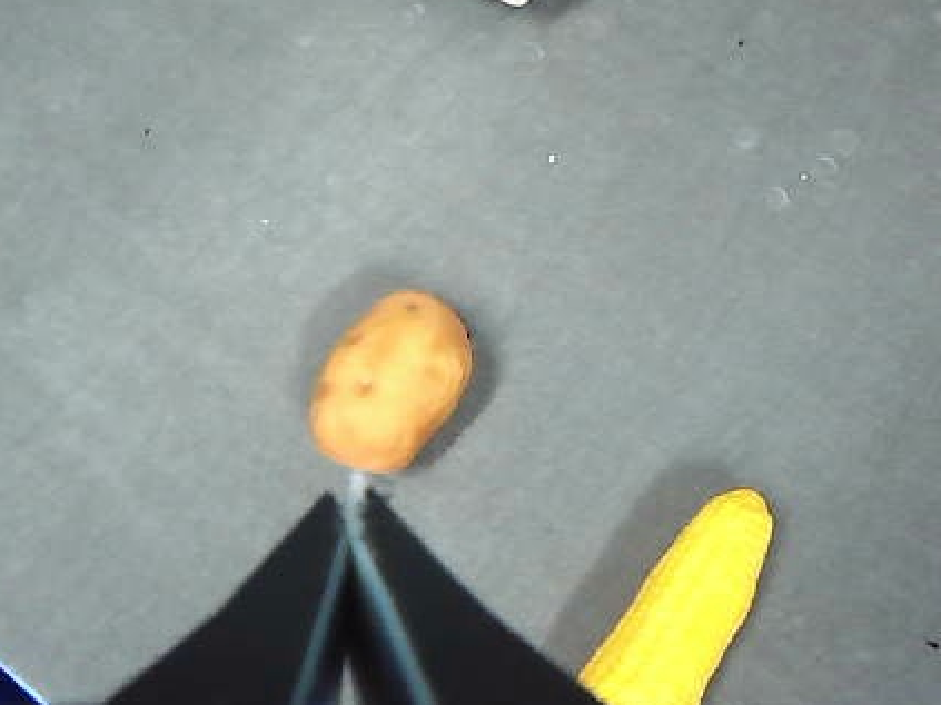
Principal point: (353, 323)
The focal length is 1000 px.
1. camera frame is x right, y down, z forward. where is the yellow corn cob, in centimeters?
(12.1, 13.7, 40.3)
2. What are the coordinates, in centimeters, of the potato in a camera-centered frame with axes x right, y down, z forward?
(1.7, 2.6, 44.2)
